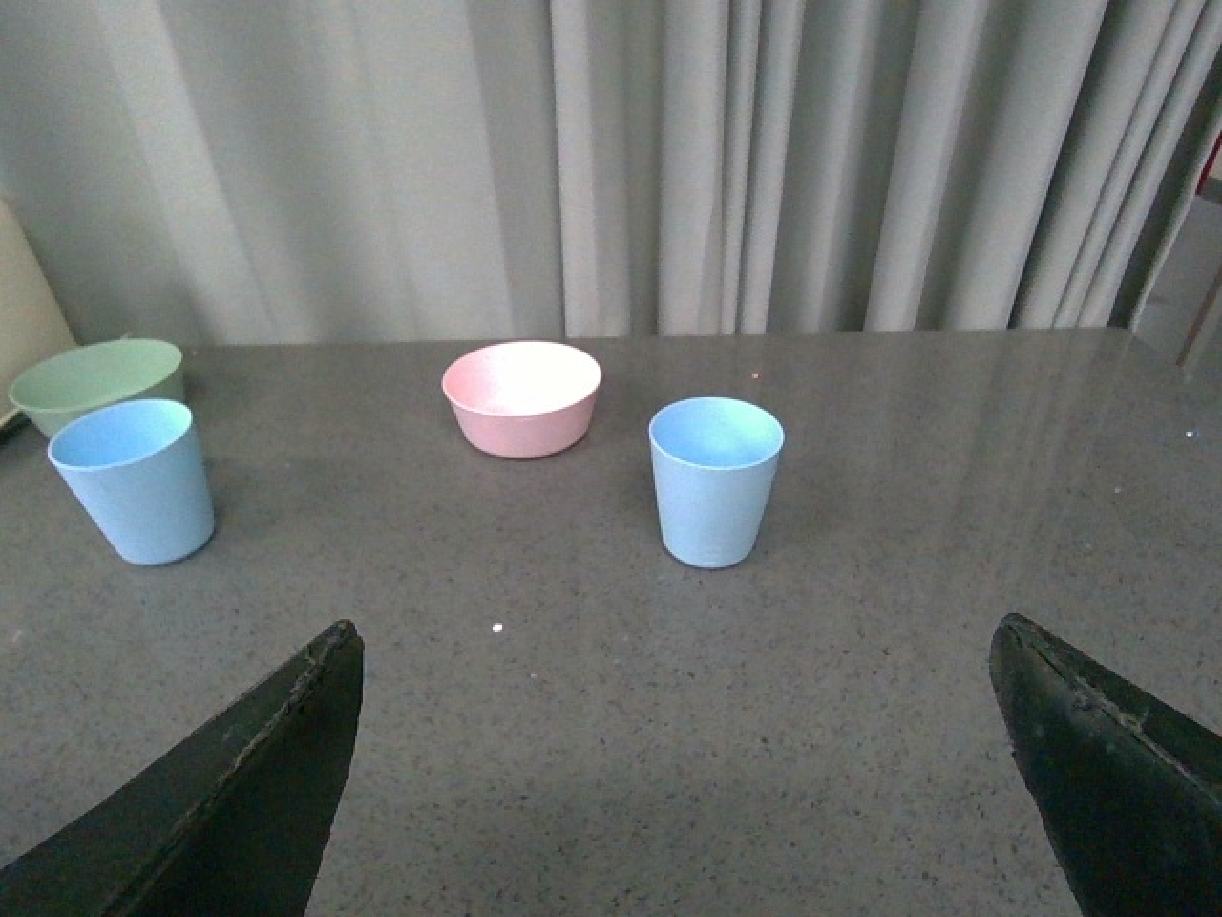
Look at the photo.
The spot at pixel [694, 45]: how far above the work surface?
25.7 centimeters
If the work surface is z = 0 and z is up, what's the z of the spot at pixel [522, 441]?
1.9 centimeters
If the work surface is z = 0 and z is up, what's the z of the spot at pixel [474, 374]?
3.0 centimeters
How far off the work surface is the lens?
30.4 centimeters
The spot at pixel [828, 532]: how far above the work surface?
0.0 centimeters
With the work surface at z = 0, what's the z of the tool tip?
23.0 centimeters
